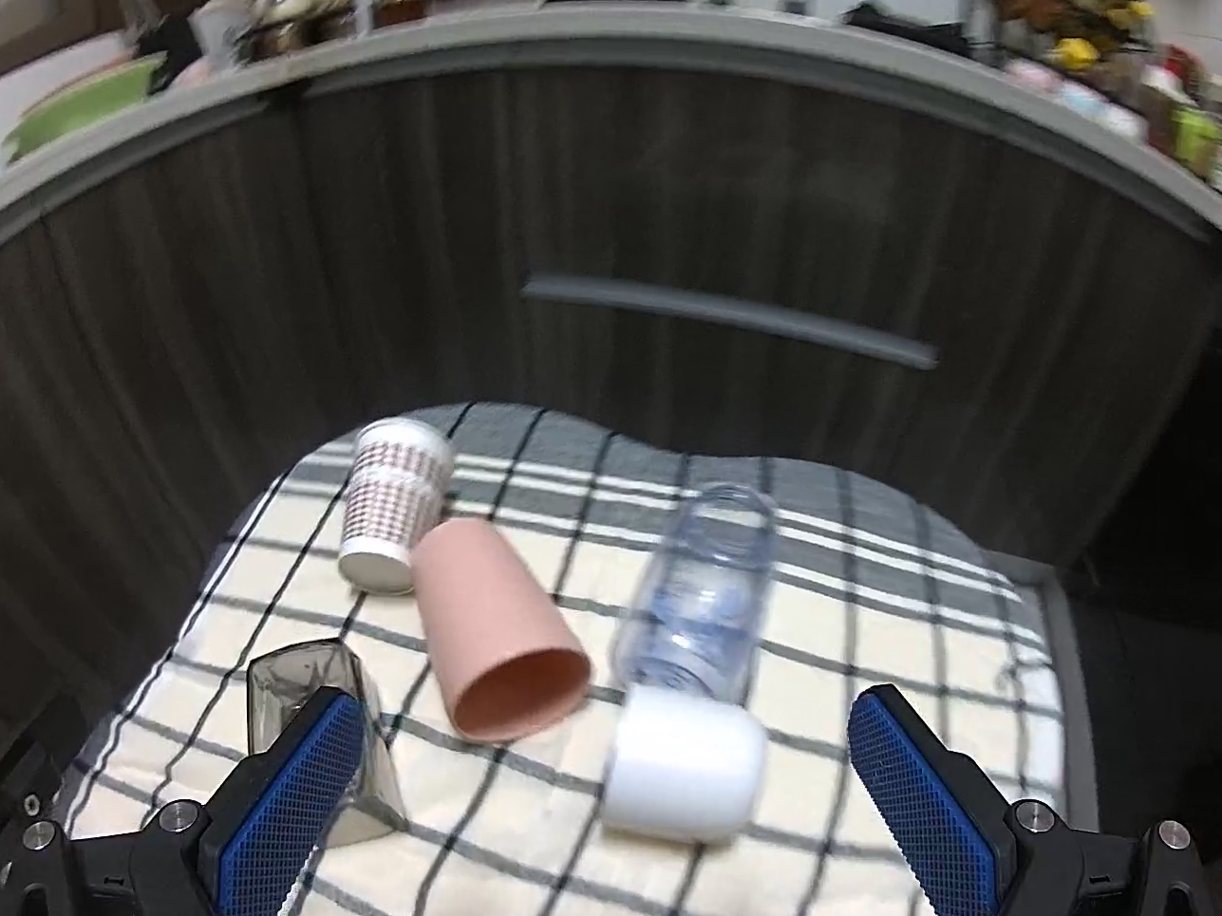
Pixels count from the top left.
> What does the pink cup at 498,632 measure lengthwise in cm? Round it.
Somewhere around 13 centimeters.
> So which is further, the pink cup at 498,632 or the white cup at 683,765?
That would be the pink cup.
